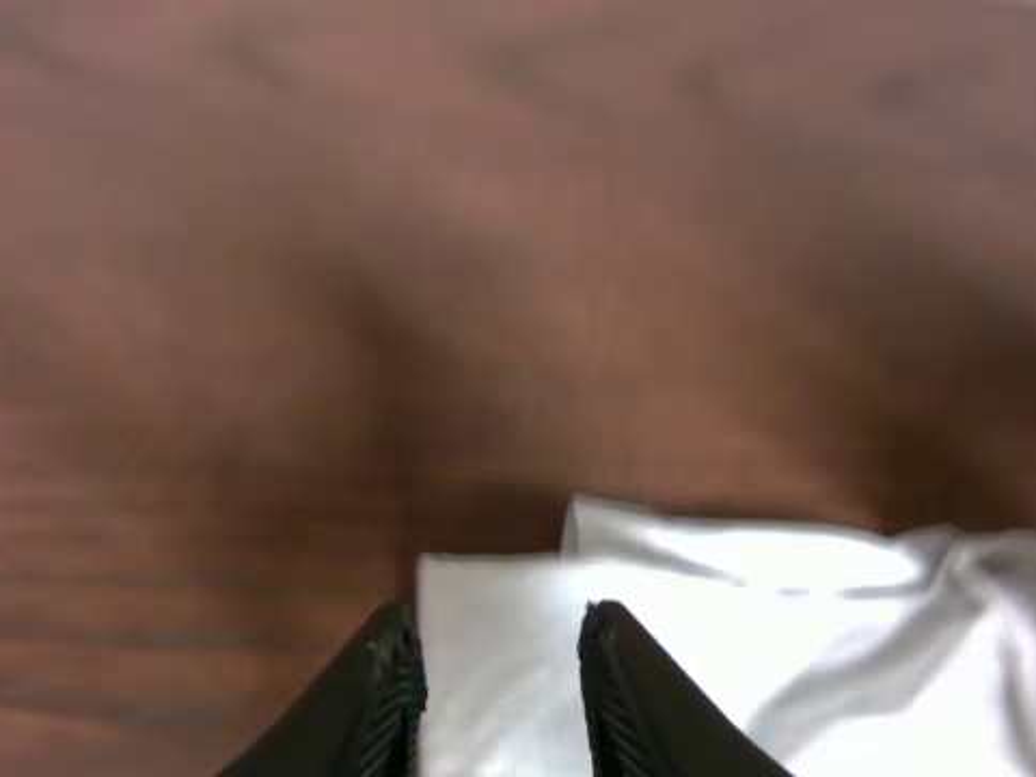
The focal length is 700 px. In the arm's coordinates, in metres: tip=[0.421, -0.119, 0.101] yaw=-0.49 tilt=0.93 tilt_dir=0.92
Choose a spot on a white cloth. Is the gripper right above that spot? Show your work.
White cloth: at (922, 655)
Spot straight below the gripper: (412, 683)
Offset right in the picture ≈ 0.146 m
Offset up in the picture ≈ 0.010 m
Picture right, in the arm's axes = (cos(yaw), sin(yaw)) = (cos(-0.49), sin(-0.49)) = (0.882, -0.471)
Picture up, in the arm's axes = (-sin(yaw), cos(yaw)) = (0.471, 0.882)
Move = offset right × picture right + offset up × picture up = 0.146 × (0.882, -0.471) + 0.010 × (0.471, 0.882) = (0.133, -0.060) m
Goal = tip + move = (0.421, -0.119) + (0.133, -0.060) = (0.554, -0.179) m
Distance to move = √(0.133² + (-0.060)²) = 0.146 m
Lined up (within 0.02 m)? 0.146 ≥ 0.02, so no
